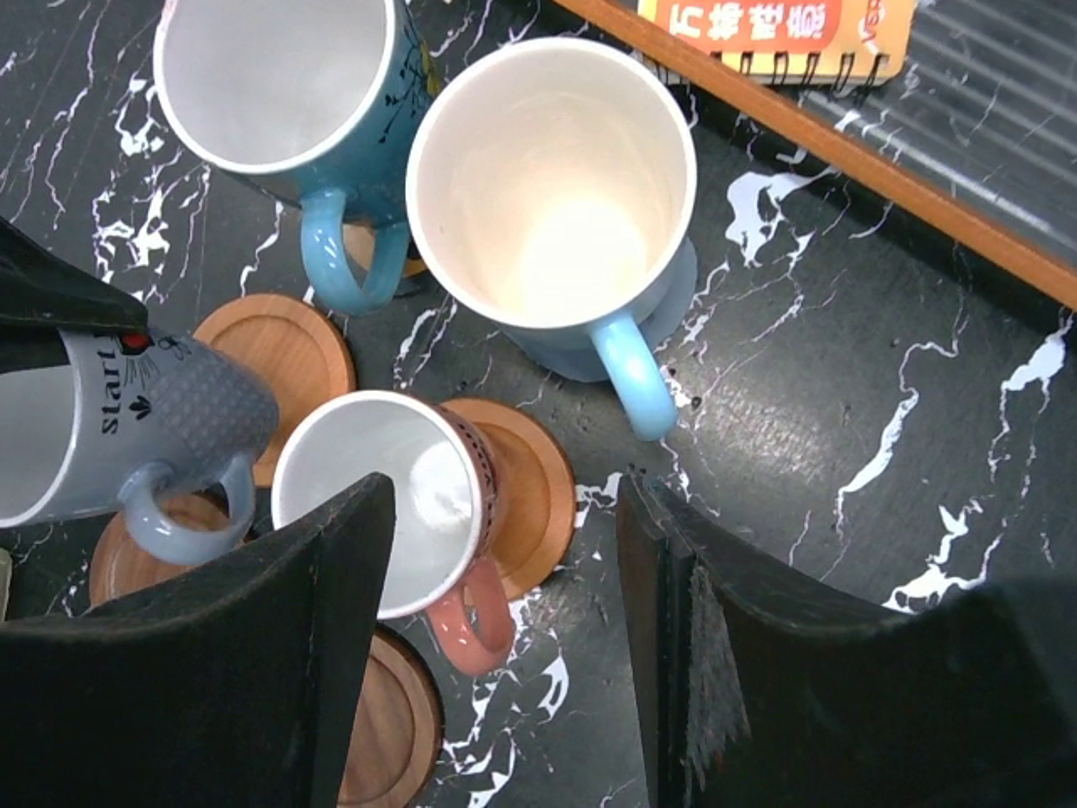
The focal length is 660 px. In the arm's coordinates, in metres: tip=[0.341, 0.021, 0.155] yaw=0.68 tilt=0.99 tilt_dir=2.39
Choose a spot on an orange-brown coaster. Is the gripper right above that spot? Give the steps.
Orange-brown coaster: pixel (535, 495)
Going straight down, the gripper lands at: (573, 480)
Gap right in the image: about -0.016 m
Gap up in the image: about -0.007 m
Image right, in the arm's axes = (cos(yaw), sin(yaw)) = (cos(0.68), sin(0.68)) = (0.778, 0.629)
Image up, in the arm's axes = (-sin(yaw), cos(yaw)) = (-0.629, 0.778)
Move = gap right * image right + gap up * image up = -0.016 * (0.778, 0.629) + (-0.007) * (-0.629, 0.778) = (-0.008, -0.016) m
Goal = tip + move = (0.341, 0.021) + (-0.008, -0.016) = (0.333, 0.005) m
Length of the move = sqrt((-0.008)^2 + (-0.016)^2) = 0.018 m
Lined up (within 0.02 m)? 0.018 < 0.02, so yes
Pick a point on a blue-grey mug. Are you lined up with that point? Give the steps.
Blue-grey mug: pixel (128, 421)
Going straight down, the gripper lands at: (573, 480)
Gap right in the image: about -0.116 m
Gap up in the image: about 0.017 m
Image right, in the arm's axes = (cos(yaw), sin(yaw)) = (cos(0.68), sin(0.68)) = (0.778, 0.629)
Image up, in the arm's axes = (-sin(yaw), cos(yaw)) = (-0.629, 0.778)
Move = gap right * image right + gap up * image up = -0.116 * (0.778, 0.629) + 0.017 * (-0.629, 0.778) = (-0.101, -0.060) m
Goal = tip + move = (0.341, 0.021) + (-0.101, -0.060) = (0.240, -0.039) m
Length of the move = sqrt((-0.101)^2 + (-0.060)^2) = 0.117 m
Lined up (within 0.02 m)? 0.117 >= 0.02, so no
